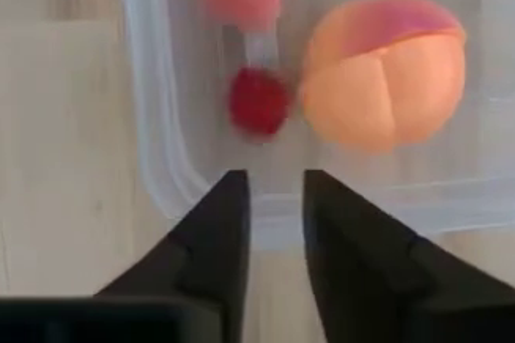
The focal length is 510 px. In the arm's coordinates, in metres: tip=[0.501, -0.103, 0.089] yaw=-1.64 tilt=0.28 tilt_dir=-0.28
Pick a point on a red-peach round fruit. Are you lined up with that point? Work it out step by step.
Red-peach round fruit: pixel (386, 73)
Where the gripper would land: (249, 132)
Error right in the image ≈ 0.038 m
Error up in the image ≈ 0.024 m
Image right, in the arm's axes = (cos(yaw), sin(yaw)) = (cos(-1.64), sin(-1.64)) = (-0.069, -0.998)
Image up, in the arm's axes = (-sin(yaw), cos(yaw)) = (0.998, -0.069)
Move = error right · image right + error up · image up = 0.038 · (-0.069, -0.998) + 0.024 · (0.998, -0.069) = (0.021, -0.040) m
Goal = tip + move = (0.501, -0.103) + (0.021, -0.040) = (0.522, -0.143) m
Length of the move = √(0.021² + (-0.040)²) = 0.045 m
Lined up (within 0.02 m)? 0.045 ≥ 0.02, so no
